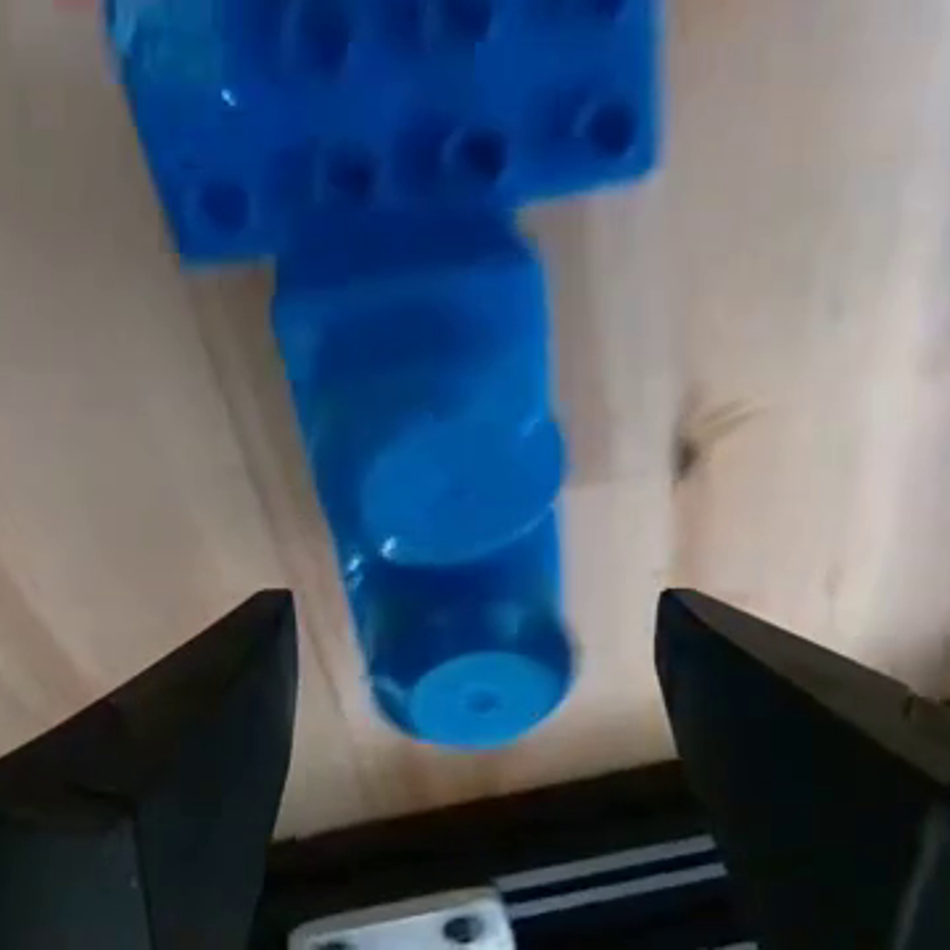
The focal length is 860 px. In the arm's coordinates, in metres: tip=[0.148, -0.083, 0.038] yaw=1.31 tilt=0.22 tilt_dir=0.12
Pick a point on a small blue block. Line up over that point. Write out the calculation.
Small blue block: pixel (444, 531)
Going straight down, the gripper lands at: (489, 623)
Error right in the image ~ -0.006 m
Error up in the image ~ 0.016 m
Image right, in the arm's axes = (cos(yaw), sin(yaw)) = (cos(1.31), sin(1.31)) = (0.258, 0.966)
Image up, in the arm's axes = (-sin(yaw), cos(yaw)) = (-0.966, 0.258)
Move = error right * image right + error up * image up = -0.006 * (0.258, 0.966) + 0.016 * (-0.966, 0.258) = (-0.017, -0.002) m
Target = tip + move = (0.148, -0.083) + (-0.017, -0.002) = (0.131, -0.085) m
Distance to move = sqrt((-0.017)**2 + (-0.002)**2) = 0.017 m
Lined up before the move (within 0.02 m)? 0.017 < 0.02, so yes
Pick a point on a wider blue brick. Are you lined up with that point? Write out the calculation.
Wider blue brick: pixel (391, 120)
Going straight down, the gripper lands at: (489, 623)
Error right in the image ~ -0.010 m
Error up in the image ~ 0.055 m
Image right, in the arm's axes = (cos(yaw), sin(yaw)) = (cos(1.31), sin(1.31)) = (0.258, 0.966)
Image up, in the arm's axes = (-sin(yaw), cos(yaw)) = (-0.966, 0.258)
Move = error right * image right + error up * image up = -0.010 * (0.258, 0.966) + 0.055 * (-0.966, 0.258) = (-0.056, 0.005) m
Target = tip + move = (0.148, -0.083) + (-0.056, 0.005) = (0.092, -0.078) m
Distance to move = sqrt((-0.056)**2 + 0.005**2) = 0.056 m
Lined up (within 0.02 m)? 0.056 >= 0.02, so no
